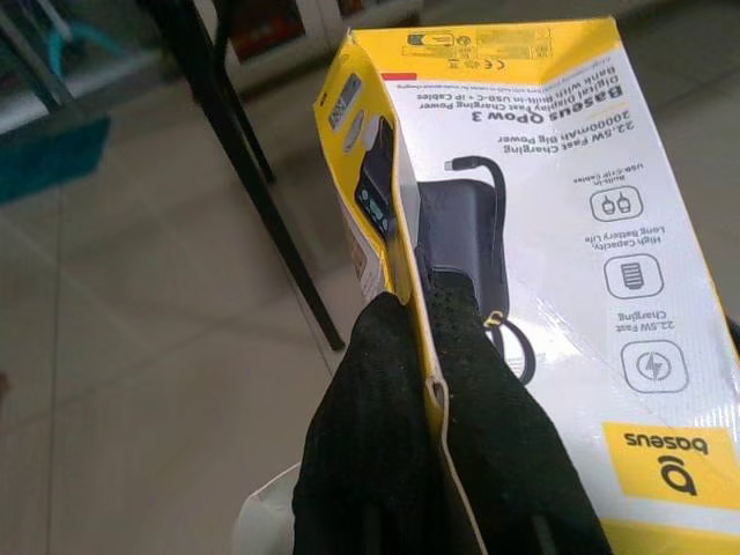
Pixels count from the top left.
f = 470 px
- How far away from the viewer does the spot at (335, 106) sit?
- The camera is 144 millimeters from the spot at (335, 106).
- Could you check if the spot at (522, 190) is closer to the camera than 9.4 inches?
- yes
